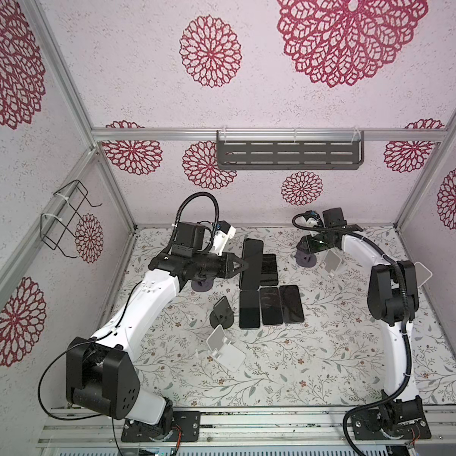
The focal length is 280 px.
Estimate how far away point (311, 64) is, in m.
0.806
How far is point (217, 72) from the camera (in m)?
0.819
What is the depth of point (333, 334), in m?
0.924
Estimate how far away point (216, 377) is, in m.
0.838
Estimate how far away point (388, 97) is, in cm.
87.8
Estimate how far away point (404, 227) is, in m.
1.262
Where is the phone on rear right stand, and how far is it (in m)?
(269, 297), 1.007 m
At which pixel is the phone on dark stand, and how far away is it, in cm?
(249, 298), 99.7 cm
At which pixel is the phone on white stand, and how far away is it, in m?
(266, 263), 1.103 m
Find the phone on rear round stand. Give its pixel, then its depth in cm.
(290, 296), 101.4 cm
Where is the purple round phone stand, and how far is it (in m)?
(201, 285), 1.009 m
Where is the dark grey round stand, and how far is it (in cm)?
(223, 314), 91.2 cm
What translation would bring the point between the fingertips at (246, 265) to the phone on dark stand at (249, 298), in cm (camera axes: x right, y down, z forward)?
0.7, 12.7, 19.9
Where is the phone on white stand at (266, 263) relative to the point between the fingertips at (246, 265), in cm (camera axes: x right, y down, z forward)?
7.3, 0.5, 30.6
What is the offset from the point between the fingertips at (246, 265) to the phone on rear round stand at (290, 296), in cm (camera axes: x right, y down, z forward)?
15.5, 12.3, 21.6
